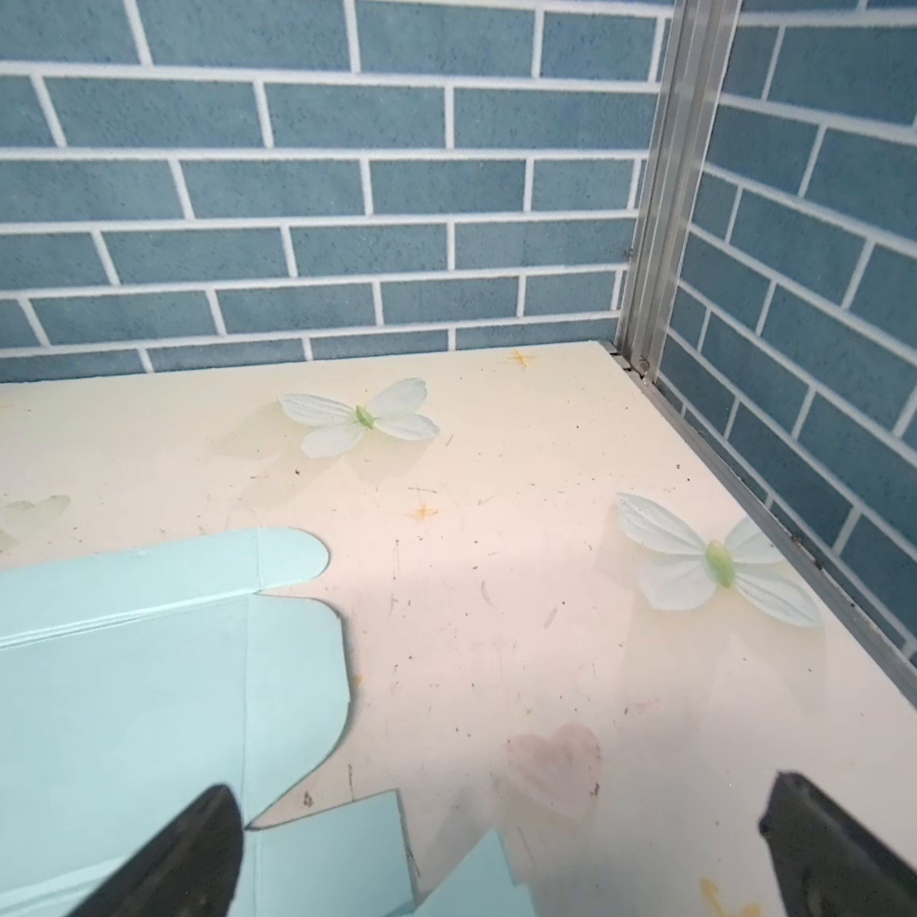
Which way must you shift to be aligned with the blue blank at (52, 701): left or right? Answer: left
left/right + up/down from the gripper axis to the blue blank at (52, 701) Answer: 17.4 centimeters left and 7.5 centimeters down
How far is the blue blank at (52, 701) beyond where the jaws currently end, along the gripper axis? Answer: 9.7 centimeters
